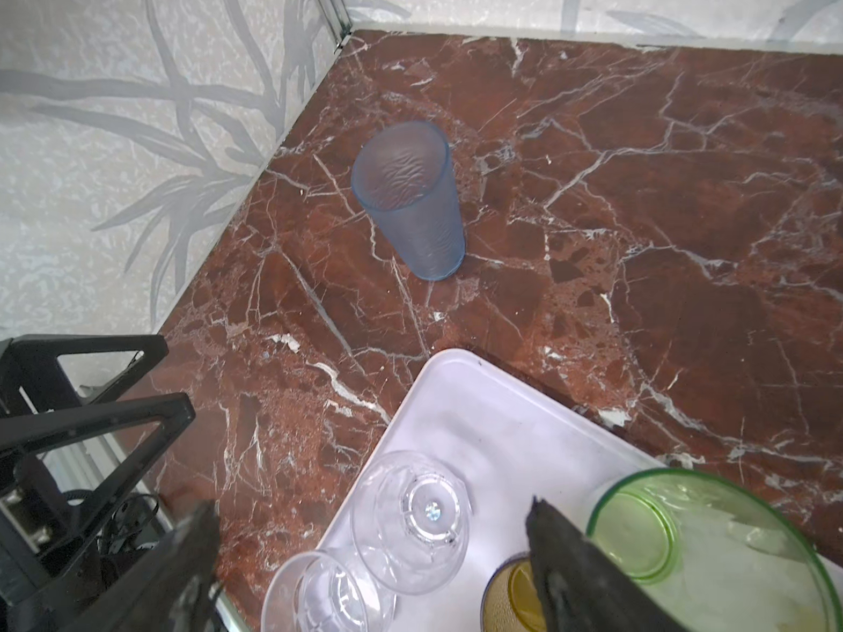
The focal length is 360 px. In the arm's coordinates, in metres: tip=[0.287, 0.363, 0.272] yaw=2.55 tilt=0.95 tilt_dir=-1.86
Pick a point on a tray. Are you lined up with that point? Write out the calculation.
Tray: pixel (523, 449)
Spot straight below the gripper: (488, 499)
Offset right in the picture ≈ 0.034 m
Offset up in the picture ≈ 0.037 m
Picture right, in the arm's axes = (cos(yaw), sin(yaw)) = (cos(2.55), sin(2.55)) = (-0.830, 0.558)
Picture up, in the arm's axes = (-sin(yaw), cos(yaw)) = (-0.558, -0.830)
Move = offset right · picture right + offset up · picture up = 0.034 · (-0.830, 0.558) + 0.037 · (-0.558, -0.830) = (-0.049, -0.012) m
Goal = tip + move = (0.287, 0.363) + (-0.049, -0.012) = (0.238, 0.351) m
Distance to move = √((-0.049)² + (-0.012)²) = 0.050 m
Lined up (within 0.02 m)? 0.050 ≥ 0.02, so no
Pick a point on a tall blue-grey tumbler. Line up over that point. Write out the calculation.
Tall blue-grey tumbler: pixel (416, 230)
Spot straight below the gripper: (488, 499)
Offset right in the picture ≈ -0.022 m
Offset up in the picture ≈ 0.192 m
Picture right, in the arm's axes = (cos(yaw), sin(yaw)) = (cos(2.55), sin(2.55)) = (-0.830, 0.558)
Picture up, in the arm's axes = (-sin(yaw), cos(yaw)) = (-0.558, -0.830)
Move = offset right · picture right + offset up · picture up = -0.022 · (-0.830, 0.558) + 0.192 · (-0.558, -0.830) = (-0.089, -0.172) m
Goal = tip + move = (0.287, 0.363) + (-0.089, -0.172) = (0.198, 0.191) m
Distance to move = √((-0.089)² + (-0.172)²) = 0.194 m
Already lined up (within 0.02 m)? 0.194 ≥ 0.02, so no
